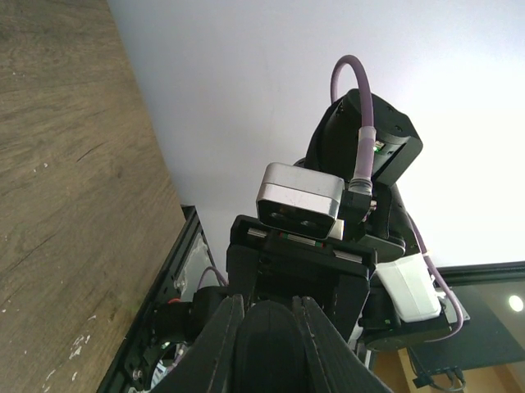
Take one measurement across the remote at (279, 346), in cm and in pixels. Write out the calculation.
Actual size ≈ 1.4 cm
Edges: (234, 346), (304, 346)
Size in the image = 304 - 234 = 70 px
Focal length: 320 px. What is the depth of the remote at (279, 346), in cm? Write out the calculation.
Depth = focal length * actual size / size in the image = 320 * 1.4 / 70 = 6.4 cm
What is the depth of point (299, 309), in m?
0.082
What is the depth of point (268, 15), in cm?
57.8
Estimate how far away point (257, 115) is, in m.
0.671
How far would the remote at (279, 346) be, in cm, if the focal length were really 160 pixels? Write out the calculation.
Depth = focal length * actual size / size in the image = 160 * 1.4 / 70 = 3.2 cm
